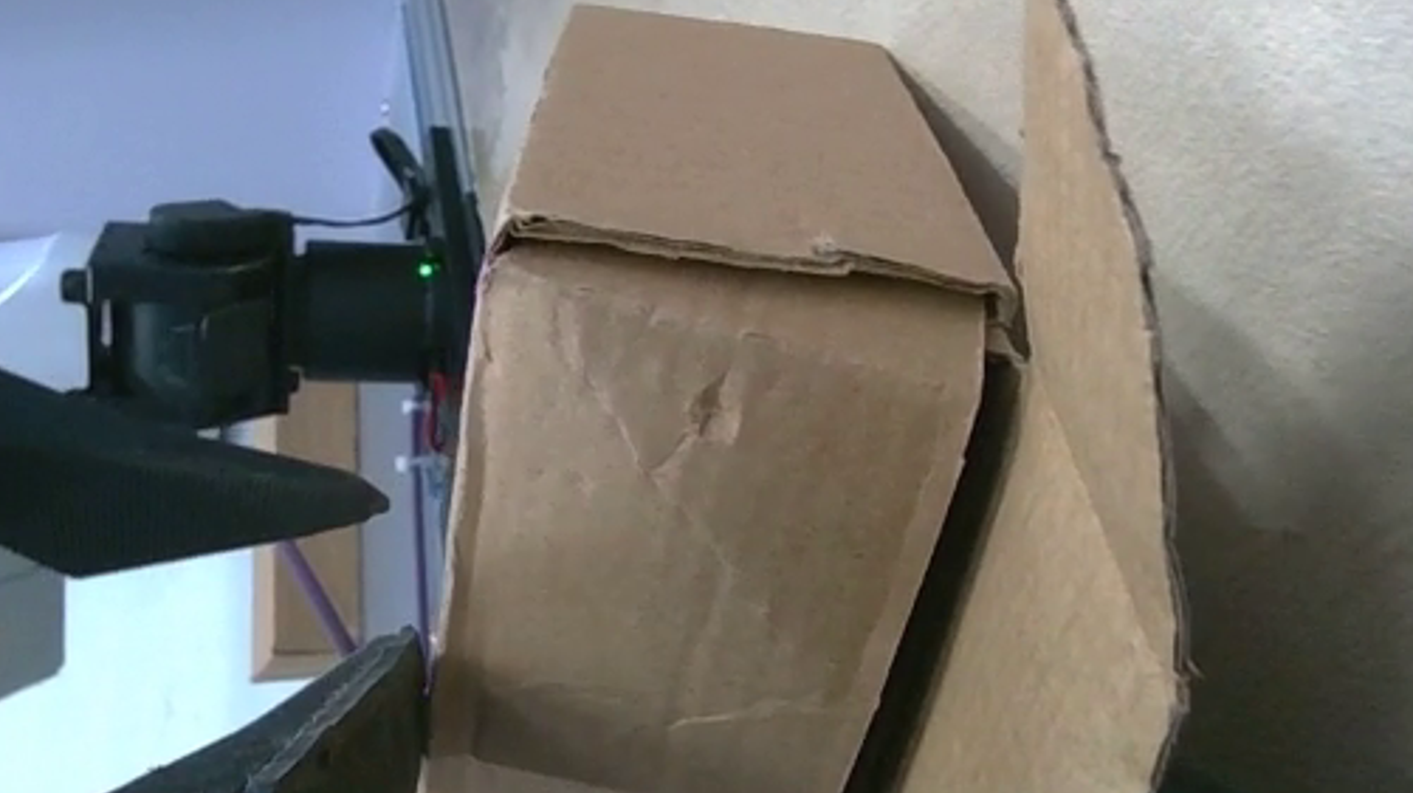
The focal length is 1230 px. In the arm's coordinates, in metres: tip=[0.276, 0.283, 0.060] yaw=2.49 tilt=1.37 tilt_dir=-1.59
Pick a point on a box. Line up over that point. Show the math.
Box: at (745, 300)
Going straight down, the gripper lands at: (1009, 602)
Error right in the image ~ 0.036 m (as if seen from straight overhead; perspective puts the point's pixel left of the landing spot)
Error up in the image ~ 0.031 m
Image right, in the arm's axes = (cos(yaw), sin(yaw)) = (cos(2.49), sin(2.49)) = (-0.795, 0.606)
Image up, in the arm's axes = (-sin(yaw), cos(yaw)) = (-0.606, -0.795)
Move = error right * image right + error up * image up = 0.036 * (-0.795, 0.606) + 0.031 * (-0.606, -0.795) = (-0.047, -0.003) m
New position = tip + move = (0.276, 0.283) + (-0.047, -0.003) = (0.229, 0.280) m
Length of the move = sqrt((-0.047)**2 + (-0.003)**2) = 0.047 m
Lined up to begin with (within 0.02 m)? 0.047 >= 0.02, so no
